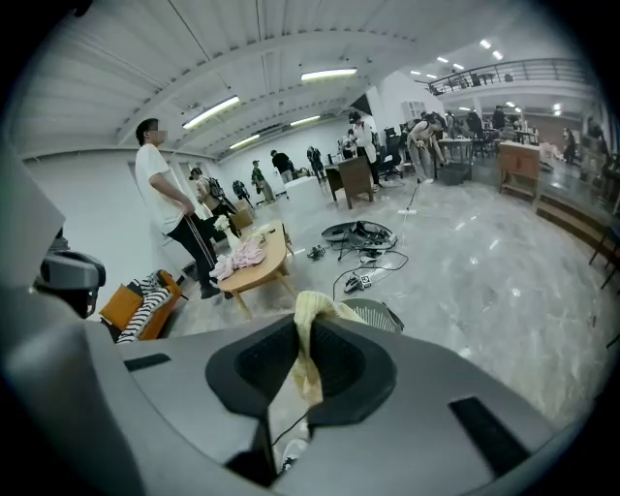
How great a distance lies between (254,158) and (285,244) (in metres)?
4.804

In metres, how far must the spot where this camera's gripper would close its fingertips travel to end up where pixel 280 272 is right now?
0.792

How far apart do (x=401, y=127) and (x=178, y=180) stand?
6.058 meters

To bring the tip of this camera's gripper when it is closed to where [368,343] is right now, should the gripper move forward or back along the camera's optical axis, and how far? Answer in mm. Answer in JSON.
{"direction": "back", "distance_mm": 47}

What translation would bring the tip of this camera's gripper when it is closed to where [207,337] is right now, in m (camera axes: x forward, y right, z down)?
(-0.046, -0.045, -0.004)

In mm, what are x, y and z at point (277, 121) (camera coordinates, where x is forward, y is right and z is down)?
(4042, -1005, -4118)

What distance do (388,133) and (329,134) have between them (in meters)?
2.388

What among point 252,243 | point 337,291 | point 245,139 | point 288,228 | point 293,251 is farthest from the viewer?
point 245,139

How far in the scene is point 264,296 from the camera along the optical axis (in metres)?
1.302

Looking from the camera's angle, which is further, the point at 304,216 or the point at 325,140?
the point at 325,140

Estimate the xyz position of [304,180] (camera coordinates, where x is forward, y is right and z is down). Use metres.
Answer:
(3.027, -0.062, -1.373)

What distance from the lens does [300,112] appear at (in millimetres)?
3923

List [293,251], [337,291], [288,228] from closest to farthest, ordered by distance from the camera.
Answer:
[337,291] → [293,251] → [288,228]

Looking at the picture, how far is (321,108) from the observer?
3.847m

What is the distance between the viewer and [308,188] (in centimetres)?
306.0

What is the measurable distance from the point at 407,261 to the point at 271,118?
5.275m

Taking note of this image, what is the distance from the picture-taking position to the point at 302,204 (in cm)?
318.7

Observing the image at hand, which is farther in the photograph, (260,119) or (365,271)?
(260,119)

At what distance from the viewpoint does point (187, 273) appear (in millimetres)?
2314

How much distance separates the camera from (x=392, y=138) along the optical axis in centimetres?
273.8

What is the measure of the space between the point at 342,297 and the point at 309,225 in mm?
1516

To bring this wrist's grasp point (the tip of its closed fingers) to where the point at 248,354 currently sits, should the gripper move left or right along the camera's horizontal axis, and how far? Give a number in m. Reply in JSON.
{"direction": "left", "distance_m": 0.021}

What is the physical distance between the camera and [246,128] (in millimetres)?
3723

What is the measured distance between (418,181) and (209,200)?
397.4 cm

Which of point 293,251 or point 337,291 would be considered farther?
point 293,251

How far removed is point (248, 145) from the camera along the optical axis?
422.8cm

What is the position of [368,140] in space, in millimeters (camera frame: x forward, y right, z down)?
(2171, 1077, -1821)
